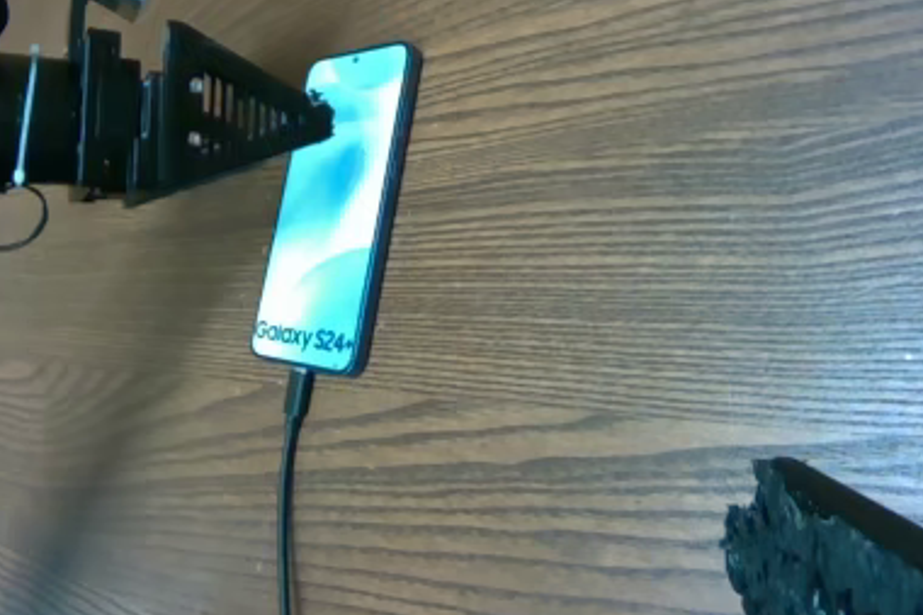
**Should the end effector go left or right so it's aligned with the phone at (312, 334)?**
left

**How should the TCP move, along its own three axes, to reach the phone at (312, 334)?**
1.1 inches to the left / 5.3 inches down / 9.3 inches forward

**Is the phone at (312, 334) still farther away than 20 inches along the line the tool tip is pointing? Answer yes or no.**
no

